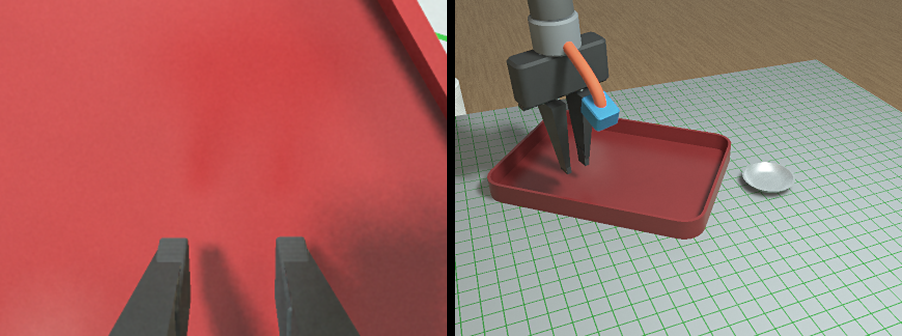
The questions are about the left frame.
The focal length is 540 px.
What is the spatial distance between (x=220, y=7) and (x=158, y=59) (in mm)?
22

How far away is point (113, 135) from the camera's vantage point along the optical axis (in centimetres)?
15.5

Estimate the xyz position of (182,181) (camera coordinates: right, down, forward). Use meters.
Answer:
(-0.012, 0.004, 0.160)

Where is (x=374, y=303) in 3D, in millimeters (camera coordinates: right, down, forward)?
(48, 43, 174)

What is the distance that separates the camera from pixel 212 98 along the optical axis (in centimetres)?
14.8

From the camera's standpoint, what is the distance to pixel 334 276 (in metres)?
0.170

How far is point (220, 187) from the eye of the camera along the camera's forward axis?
16.0 cm

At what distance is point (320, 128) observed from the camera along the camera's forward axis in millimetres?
150

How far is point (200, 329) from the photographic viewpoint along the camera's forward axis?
183 millimetres

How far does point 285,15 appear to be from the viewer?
13.7 cm

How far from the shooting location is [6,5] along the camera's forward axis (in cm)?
14.0

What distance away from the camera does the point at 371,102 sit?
145 mm

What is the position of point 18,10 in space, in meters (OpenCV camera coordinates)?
(-0.055, -0.042, 0.141)
